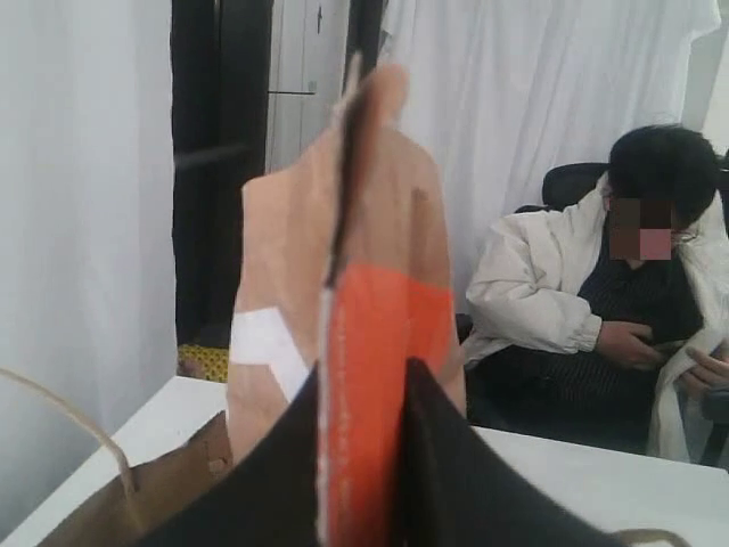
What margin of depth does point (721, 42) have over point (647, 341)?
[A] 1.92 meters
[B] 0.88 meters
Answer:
B
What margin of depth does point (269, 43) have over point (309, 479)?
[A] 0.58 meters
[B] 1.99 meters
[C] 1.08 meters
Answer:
B
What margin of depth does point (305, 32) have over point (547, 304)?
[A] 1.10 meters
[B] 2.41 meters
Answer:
A
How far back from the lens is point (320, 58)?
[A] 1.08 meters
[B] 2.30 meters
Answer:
B
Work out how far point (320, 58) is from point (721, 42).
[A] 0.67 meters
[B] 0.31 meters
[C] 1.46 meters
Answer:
C
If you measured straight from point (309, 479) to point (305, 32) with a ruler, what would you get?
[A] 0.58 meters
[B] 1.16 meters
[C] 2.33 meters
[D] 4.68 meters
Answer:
C
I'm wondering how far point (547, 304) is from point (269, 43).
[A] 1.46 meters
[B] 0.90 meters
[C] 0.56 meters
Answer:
A
